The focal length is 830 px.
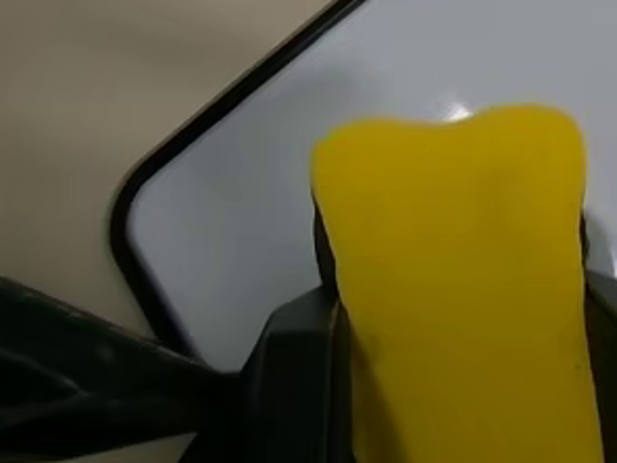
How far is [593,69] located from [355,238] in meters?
0.061

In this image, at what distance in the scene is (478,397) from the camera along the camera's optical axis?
8.7 centimetres

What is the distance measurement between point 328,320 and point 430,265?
14 millimetres

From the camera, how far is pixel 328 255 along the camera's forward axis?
0.328 ft

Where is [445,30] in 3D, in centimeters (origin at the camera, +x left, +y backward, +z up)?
(-2.4, -14.4, 3.5)

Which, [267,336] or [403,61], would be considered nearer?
[267,336]

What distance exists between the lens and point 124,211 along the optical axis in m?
0.146

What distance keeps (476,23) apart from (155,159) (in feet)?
0.201

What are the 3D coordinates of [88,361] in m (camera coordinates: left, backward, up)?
(0.020, -0.076, -0.012)

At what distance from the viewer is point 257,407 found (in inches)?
2.96

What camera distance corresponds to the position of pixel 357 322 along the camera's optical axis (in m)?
0.092

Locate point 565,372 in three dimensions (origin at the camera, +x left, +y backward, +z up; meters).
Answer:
(-0.028, -0.087, -0.015)

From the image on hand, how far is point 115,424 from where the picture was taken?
0.081 meters

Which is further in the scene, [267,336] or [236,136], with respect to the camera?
[236,136]

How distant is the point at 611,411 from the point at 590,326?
0.012 m

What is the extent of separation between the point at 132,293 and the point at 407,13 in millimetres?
68

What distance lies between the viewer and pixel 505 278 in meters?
0.091

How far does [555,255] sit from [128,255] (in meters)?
0.077

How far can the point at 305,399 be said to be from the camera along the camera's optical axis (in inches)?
2.96

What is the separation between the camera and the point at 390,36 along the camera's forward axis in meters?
0.146
